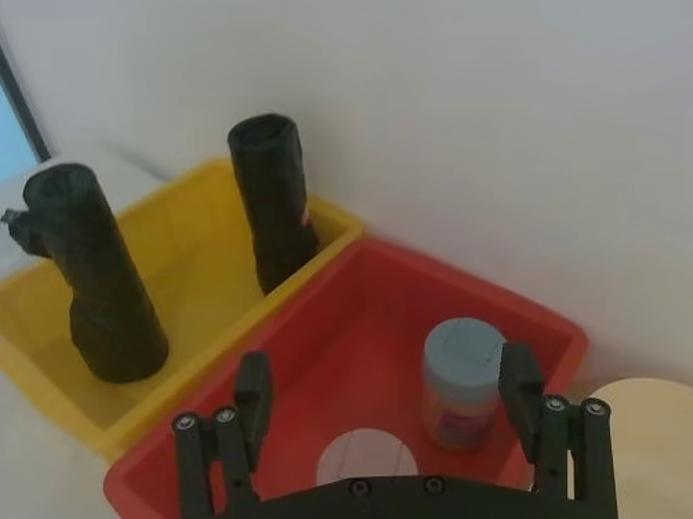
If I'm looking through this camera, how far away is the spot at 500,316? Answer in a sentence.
The spot at 500,316 sits 36.3 cm from the camera.
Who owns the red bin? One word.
Unknown
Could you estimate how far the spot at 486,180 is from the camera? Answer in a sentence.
By my estimate, the spot at 486,180 is 33.6 cm from the camera.
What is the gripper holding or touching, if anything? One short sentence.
The gripper doesn't appear to be holding anything.
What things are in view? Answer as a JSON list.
["yellow bin", "red bin", "two black rolls", "jar with a blue-grey lid", "white round object", "cream round object", "white wall", "black gripper"]
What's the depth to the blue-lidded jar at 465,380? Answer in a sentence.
The depth of the blue-lidded jar at 465,380 is 29.6 cm.
